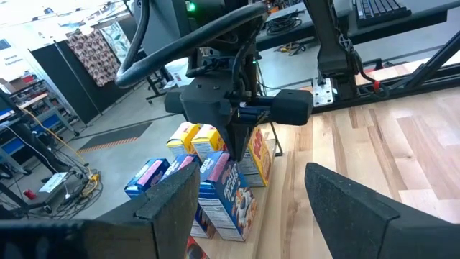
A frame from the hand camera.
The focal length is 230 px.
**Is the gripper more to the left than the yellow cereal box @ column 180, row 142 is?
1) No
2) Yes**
1

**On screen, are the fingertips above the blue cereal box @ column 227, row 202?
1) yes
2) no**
1

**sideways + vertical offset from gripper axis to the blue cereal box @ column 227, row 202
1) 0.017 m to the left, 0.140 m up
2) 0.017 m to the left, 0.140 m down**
2

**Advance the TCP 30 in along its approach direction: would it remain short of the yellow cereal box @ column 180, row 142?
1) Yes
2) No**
2

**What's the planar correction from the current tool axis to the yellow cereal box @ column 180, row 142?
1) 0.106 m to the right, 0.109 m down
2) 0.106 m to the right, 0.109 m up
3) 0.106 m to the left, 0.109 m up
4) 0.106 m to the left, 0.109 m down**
4

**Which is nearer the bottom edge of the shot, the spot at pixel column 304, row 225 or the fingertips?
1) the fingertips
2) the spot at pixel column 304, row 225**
2

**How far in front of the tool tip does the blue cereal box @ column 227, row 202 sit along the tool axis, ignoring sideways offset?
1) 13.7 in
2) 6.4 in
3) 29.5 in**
2

